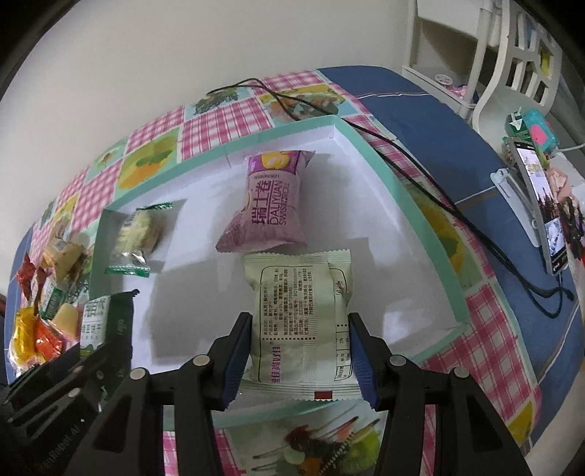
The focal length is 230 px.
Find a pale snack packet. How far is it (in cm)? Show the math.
Pixel: (301, 311)
Edge pixels: (253, 328), (347, 324)
Span in pixels = √((347 - 253)² + (328 - 324)²) = 94 px
True span ≈ 4.7 cm
Depth = focal length × true span / span in pixels = 230 × 4.7 / 94 = 11.5 cm
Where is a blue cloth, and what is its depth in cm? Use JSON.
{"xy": [431, 109], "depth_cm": 25.7}
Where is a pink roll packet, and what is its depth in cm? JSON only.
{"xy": [272, 204], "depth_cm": 14.5}
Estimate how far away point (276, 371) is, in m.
0.099
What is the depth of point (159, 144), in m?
0.261
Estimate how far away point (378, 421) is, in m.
0.114
